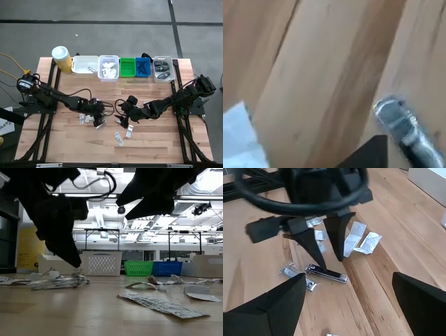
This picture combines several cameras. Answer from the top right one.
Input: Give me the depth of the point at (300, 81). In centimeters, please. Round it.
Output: ~15 centimetres
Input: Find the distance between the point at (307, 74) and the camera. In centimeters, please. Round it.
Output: ~15 centimetres
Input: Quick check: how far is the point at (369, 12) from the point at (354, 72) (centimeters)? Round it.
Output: ~3 centimetres
